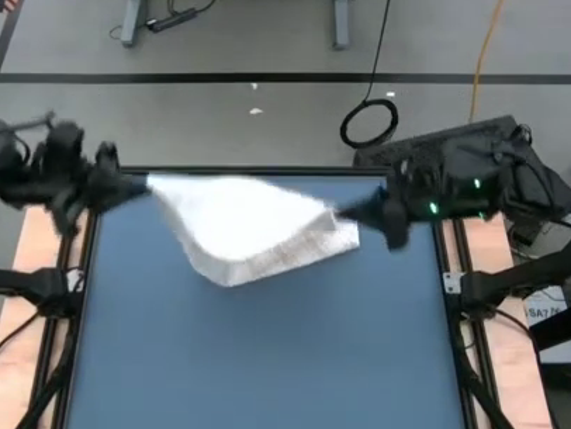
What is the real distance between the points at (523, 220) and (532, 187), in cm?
4.1
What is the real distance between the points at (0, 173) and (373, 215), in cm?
48.8
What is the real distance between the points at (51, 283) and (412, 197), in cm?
71.0
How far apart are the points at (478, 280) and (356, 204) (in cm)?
40.5
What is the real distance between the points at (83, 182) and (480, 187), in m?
0.486
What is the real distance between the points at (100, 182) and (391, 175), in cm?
42.1
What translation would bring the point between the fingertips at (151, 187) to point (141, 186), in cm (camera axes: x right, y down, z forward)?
-1.1, -0.1, -0.8
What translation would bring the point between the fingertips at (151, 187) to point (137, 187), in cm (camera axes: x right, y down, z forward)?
-1.7, 0.1, -0.8
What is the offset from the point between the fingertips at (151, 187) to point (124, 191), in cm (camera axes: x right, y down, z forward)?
-3.3, 0.6, -0.9
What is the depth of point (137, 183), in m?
0.590
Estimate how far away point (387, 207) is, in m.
0.548
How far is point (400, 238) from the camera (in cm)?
55.4
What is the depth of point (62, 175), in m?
0.564
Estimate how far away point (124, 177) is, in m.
0.597
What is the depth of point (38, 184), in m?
0.580
